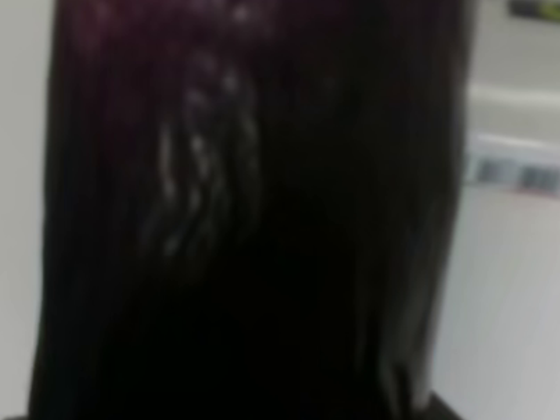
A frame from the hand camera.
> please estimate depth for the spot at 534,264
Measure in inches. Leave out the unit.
11.2
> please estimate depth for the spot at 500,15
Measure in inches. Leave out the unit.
9.7
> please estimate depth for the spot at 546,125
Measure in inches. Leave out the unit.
9.5
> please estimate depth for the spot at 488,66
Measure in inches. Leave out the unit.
9.7
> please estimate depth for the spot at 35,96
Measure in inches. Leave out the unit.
12.4
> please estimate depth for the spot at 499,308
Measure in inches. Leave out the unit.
11.3
